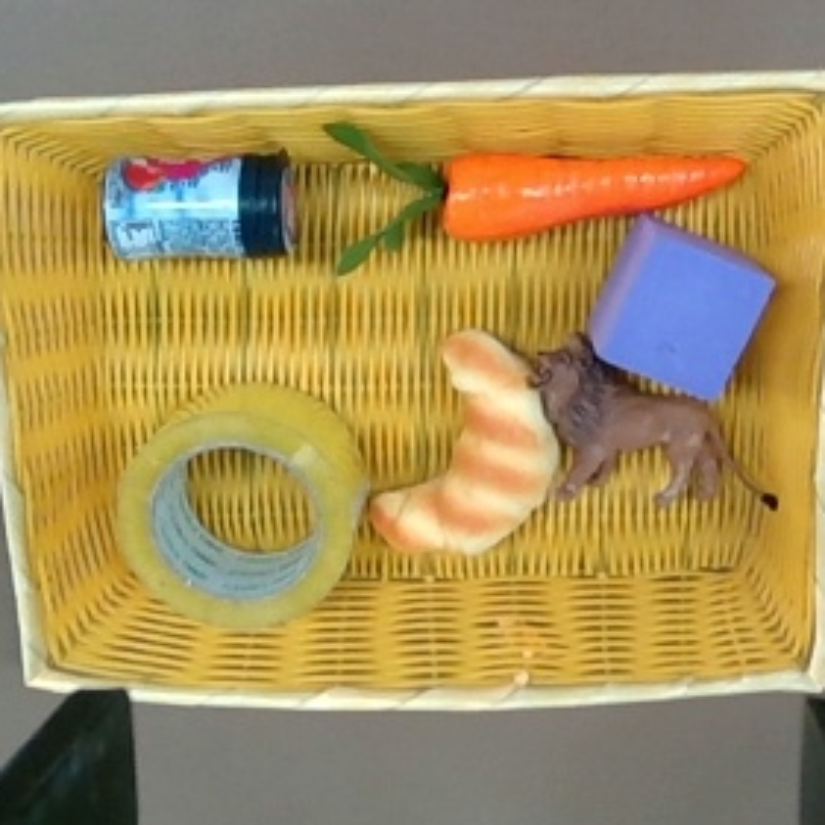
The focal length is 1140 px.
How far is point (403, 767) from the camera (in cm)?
61.7
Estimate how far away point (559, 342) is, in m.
0.567
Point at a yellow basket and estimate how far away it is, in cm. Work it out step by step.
Location: (620, 597)
Opposite edges: (406, 87), (430, 706)
Span in the image = sqrt((430 - 406)^2 + (706 - 87)^2) = 619 px
Actual span ≈ 28.9 cm
Depth = focal length * actual span / span in the image = 1140 * 28.9 / 619 = 53.2 cm
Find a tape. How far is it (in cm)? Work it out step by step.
Location: (224, 585)
Opposite edges: (158, 595), (337, 417)
Span in the image = sqrt((337 - 158)^2 + (595 - 417)^2) = 252 px
Actual span ≈ 12.1 cm
Depth = focal length * actual span / span in the image = 1140 * 12.1 / 252 = 54.7 cm
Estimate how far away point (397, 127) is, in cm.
50.3
